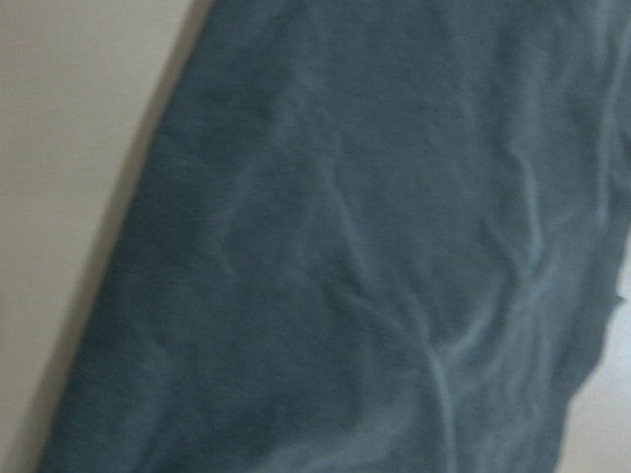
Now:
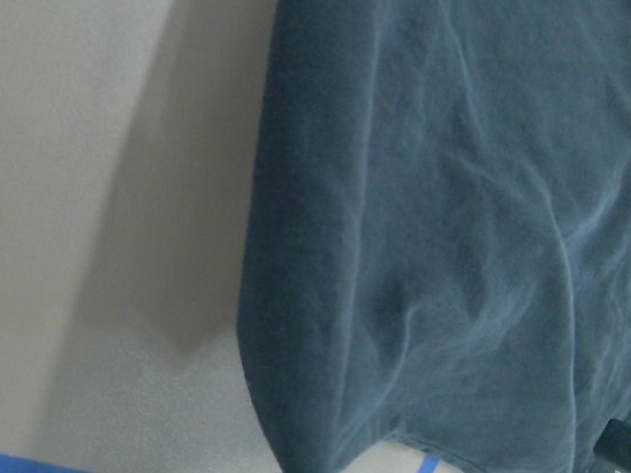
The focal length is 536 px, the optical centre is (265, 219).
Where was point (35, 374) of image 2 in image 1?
out of view
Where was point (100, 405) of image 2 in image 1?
out of view
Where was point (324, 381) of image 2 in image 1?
out of view
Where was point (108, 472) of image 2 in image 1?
out of view
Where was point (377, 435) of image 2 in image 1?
out of view
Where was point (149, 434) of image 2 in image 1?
out of view
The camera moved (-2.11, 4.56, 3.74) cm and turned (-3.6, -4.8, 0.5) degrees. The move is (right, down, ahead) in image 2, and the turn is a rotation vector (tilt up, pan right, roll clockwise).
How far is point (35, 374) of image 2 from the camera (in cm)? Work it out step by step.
Same point in image 1: out of view, so can't triangulate
Estimated depth: about 16.1 cm
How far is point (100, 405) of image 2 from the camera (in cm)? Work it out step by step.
Same point in image 1: out of view, so can't triangulate
Estimated depth: about 17.2 cm
